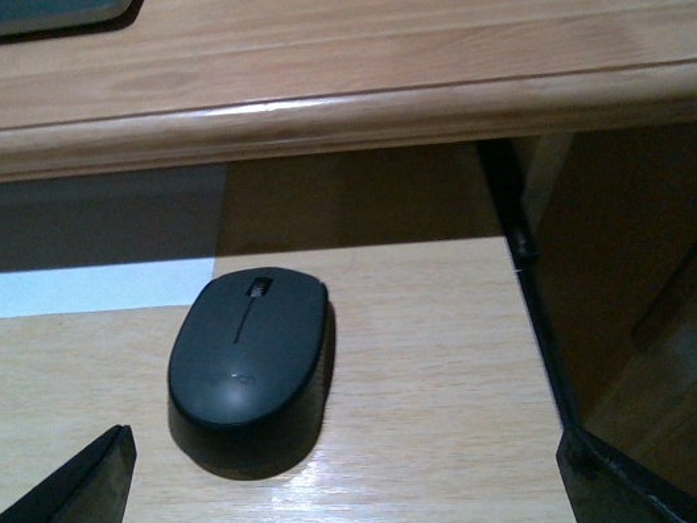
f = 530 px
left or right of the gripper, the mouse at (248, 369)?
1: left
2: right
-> 1: left
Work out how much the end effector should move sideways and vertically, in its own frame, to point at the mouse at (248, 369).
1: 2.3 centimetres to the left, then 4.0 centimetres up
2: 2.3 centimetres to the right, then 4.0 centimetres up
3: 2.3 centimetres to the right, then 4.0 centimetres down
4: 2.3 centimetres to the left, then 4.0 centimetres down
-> 4: 2.3 centimetres to the left, then 4.0 centimetres down
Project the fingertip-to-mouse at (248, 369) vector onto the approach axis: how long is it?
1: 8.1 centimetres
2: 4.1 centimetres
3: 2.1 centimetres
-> 1: 8.1 centimetres
